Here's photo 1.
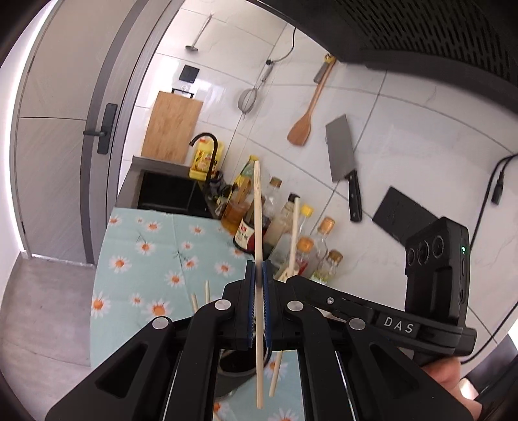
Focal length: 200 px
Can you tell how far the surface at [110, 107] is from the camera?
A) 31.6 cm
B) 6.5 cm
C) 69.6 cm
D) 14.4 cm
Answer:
C
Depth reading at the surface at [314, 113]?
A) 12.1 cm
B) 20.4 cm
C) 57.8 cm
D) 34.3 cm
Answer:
C
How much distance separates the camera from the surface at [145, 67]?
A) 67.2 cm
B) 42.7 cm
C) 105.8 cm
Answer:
A
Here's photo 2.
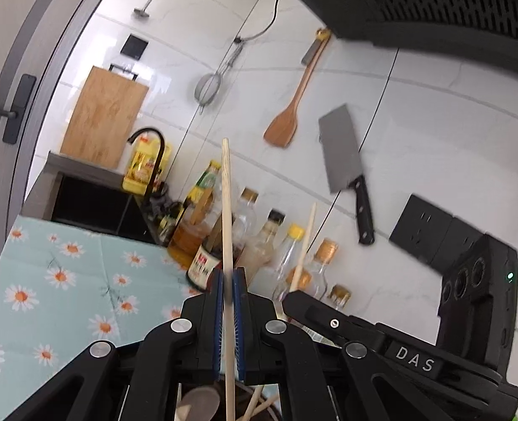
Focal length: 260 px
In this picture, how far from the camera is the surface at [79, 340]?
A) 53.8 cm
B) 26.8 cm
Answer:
B
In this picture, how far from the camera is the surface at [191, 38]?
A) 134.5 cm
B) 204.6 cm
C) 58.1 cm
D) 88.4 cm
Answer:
D
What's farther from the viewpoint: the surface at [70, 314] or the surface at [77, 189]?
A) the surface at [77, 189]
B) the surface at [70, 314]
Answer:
A
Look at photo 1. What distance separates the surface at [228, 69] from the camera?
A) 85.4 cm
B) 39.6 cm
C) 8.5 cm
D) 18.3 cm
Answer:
A
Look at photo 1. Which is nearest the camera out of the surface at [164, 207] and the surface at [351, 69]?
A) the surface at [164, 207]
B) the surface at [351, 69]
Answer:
B
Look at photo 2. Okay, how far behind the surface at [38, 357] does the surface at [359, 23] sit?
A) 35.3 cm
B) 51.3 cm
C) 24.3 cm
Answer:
C
